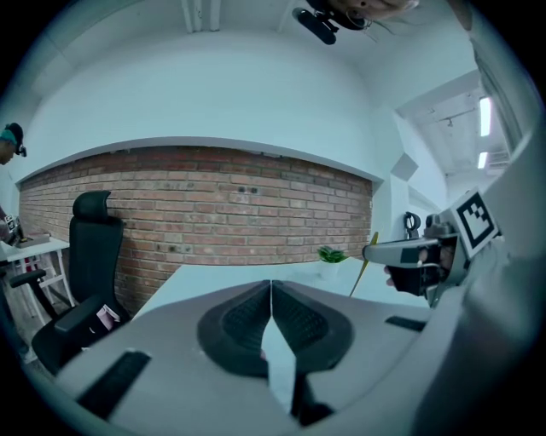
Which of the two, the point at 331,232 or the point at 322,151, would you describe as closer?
the point at 322,151

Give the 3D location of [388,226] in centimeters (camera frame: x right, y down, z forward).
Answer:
(95.4, 7.1, 84.3)

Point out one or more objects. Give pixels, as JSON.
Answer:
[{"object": "spoon", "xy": [363, 267]}]

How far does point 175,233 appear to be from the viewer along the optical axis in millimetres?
602

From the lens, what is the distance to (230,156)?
0.672 metres

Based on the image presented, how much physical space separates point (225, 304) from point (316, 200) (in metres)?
0.844

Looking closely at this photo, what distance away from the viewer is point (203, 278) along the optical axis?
51.6cm

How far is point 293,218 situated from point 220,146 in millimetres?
587

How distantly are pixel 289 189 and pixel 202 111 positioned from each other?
65.6cm

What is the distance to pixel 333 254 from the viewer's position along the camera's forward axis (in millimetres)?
561

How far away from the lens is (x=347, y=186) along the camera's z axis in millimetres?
904

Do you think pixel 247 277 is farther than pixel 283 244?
No

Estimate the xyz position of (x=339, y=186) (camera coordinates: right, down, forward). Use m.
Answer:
(0.499, -0.241, 0.881)

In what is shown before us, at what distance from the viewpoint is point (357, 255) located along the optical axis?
0.954 meters

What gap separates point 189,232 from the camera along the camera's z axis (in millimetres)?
624

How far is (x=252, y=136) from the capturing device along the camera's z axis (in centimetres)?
57.0

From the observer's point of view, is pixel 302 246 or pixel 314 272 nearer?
pixel 314 272

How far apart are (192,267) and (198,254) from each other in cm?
8.0
